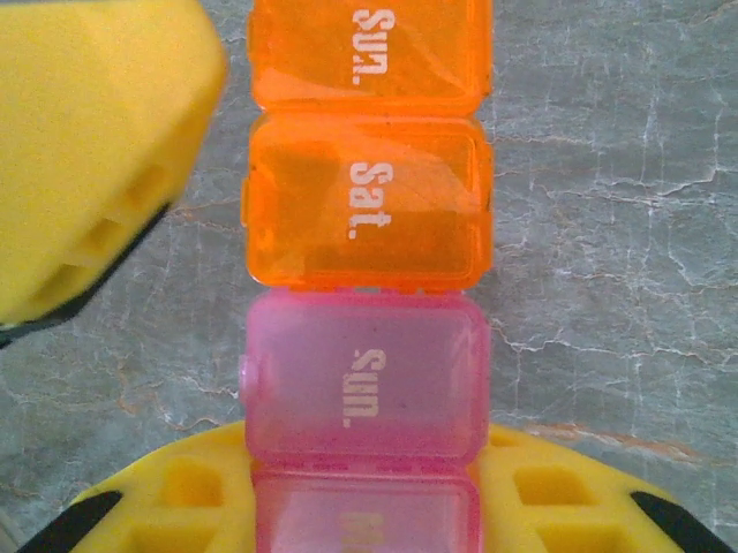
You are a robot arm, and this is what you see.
(1) How far off is the strip at (367, 265) from whoever took this picture? Use centimeters.
Solution: 7.2
(2) Q: distance between the strip at (367, 265) and the spot at (298, 415)? Use centimeters.
Solution: 2.6
(3) Estimate the real-world distance between the spot at (585, 105) and the spot at (422, 78). Use centimeters.
Solution: 13.1
(4) What's the distance from my viewpoint to the spot at (585, 105)? Use centimeters.
Solution: 17.4
